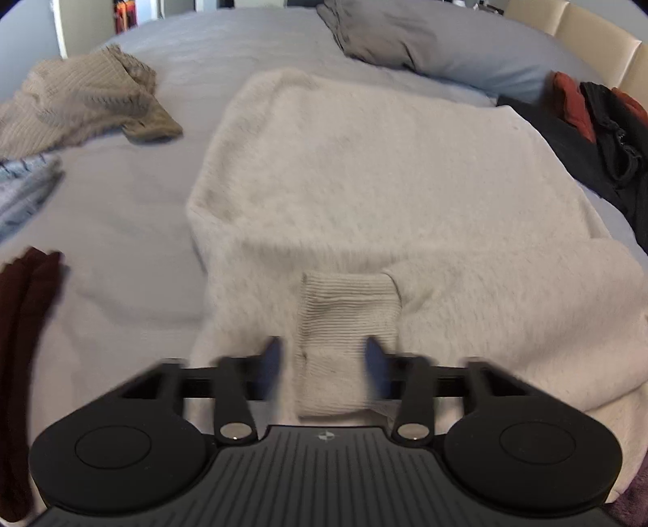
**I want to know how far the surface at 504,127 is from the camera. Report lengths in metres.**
0.427 m

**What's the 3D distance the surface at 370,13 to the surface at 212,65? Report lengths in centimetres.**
46.9 cm

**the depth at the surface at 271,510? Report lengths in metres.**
0.038 m

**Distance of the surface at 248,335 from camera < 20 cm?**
Yes

